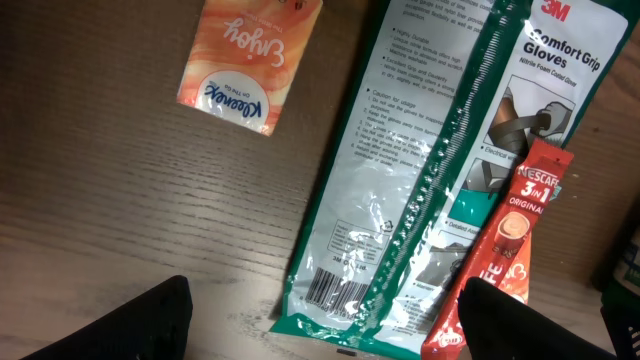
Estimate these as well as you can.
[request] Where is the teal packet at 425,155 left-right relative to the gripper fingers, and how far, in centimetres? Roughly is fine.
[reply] From here, 6 cm to the right.
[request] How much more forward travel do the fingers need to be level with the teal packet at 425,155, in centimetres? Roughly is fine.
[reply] About 10 cm along the axis.
